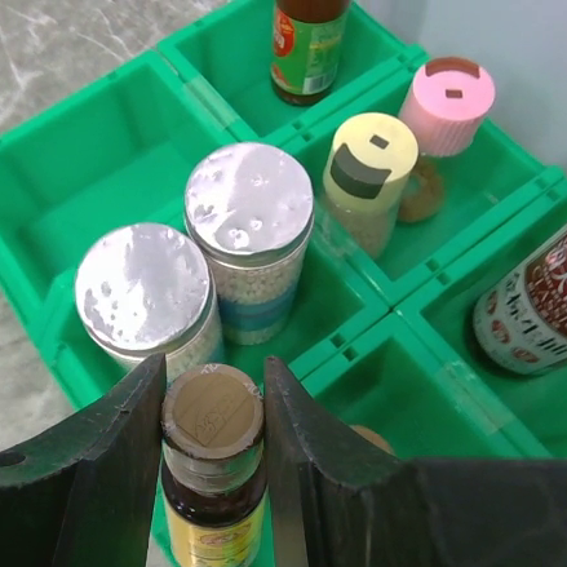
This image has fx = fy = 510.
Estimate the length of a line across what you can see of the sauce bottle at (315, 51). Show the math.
Physical span ≈ 5.0 cm
Endpoints: (273, 50), (340, 53)
Apparent span = √((340 − 273)² + (53 − 50)²) = 67 px
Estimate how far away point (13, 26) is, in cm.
46.7
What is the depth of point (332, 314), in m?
0.33
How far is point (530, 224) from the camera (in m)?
0.29
